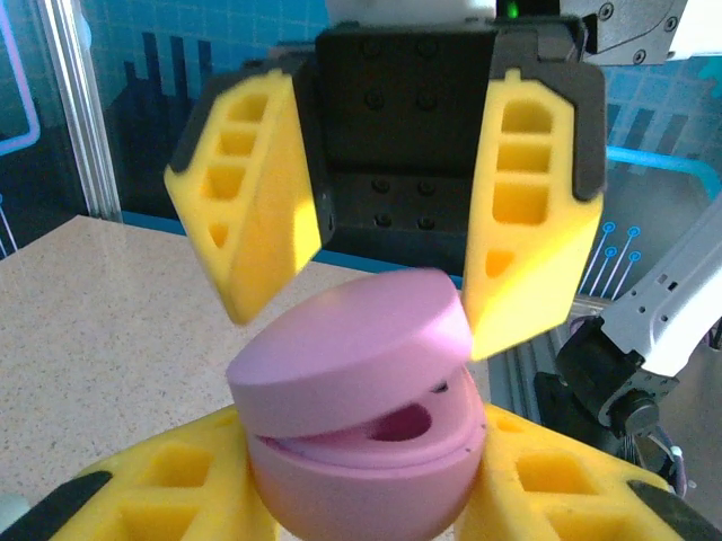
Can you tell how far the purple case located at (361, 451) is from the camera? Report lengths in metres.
0.061 m.
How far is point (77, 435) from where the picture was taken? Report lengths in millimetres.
415 mm.
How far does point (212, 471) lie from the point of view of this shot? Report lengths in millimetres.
66 mm.
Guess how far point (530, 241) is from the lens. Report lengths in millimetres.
81 mm.
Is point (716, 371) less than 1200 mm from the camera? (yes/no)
Yes.
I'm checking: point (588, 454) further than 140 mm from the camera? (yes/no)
No.
